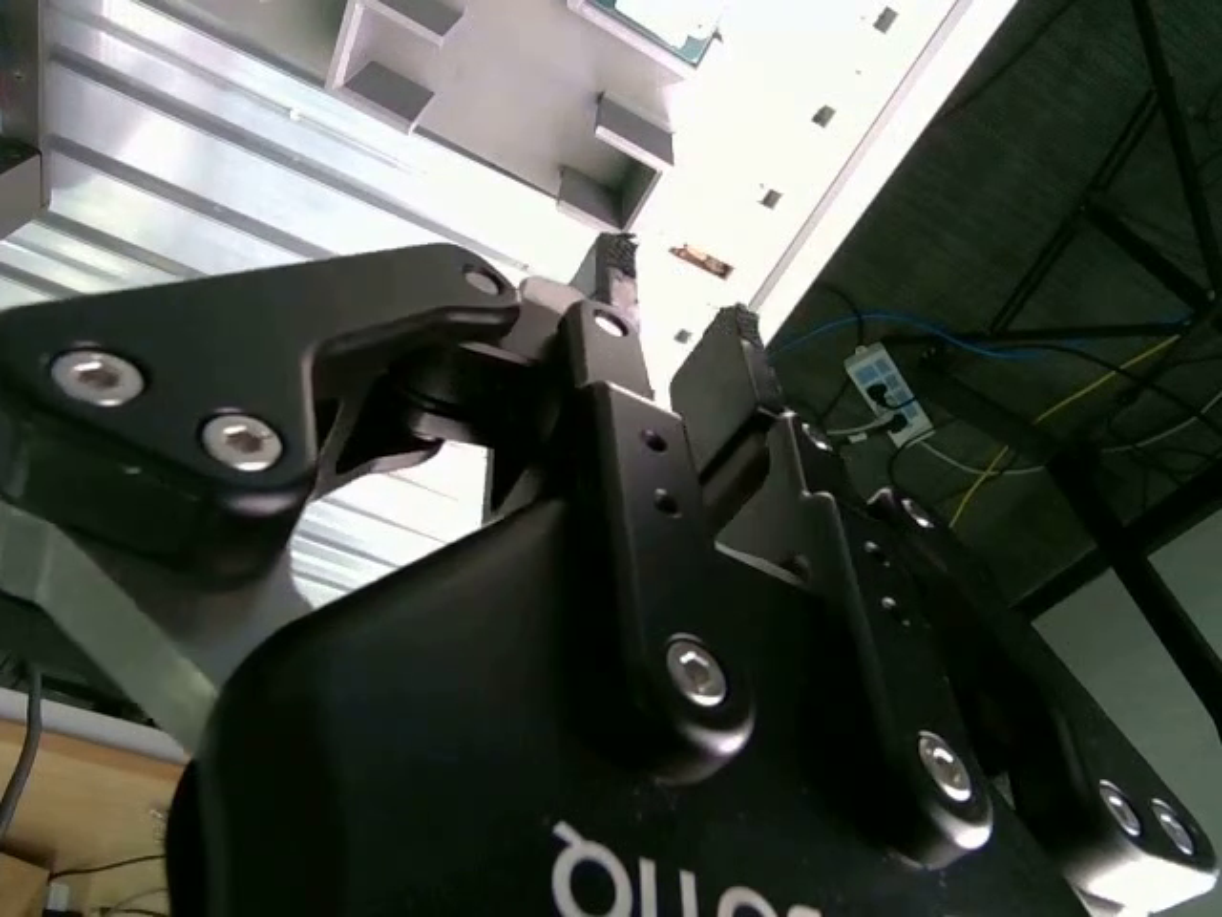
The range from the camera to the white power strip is 133.8 cm.
